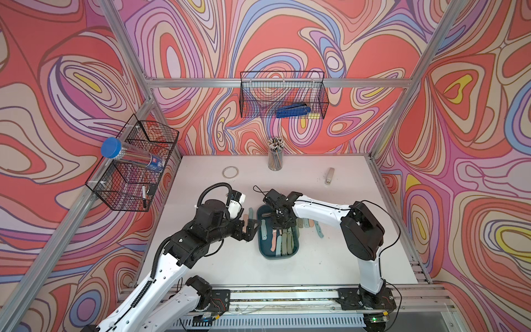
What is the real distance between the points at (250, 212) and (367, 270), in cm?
54.8
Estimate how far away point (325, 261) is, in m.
0.844
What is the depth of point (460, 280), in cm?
70.8
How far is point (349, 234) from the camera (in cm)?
50.0
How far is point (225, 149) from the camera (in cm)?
122.9
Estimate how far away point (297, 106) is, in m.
0.896
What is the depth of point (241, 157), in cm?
125.2
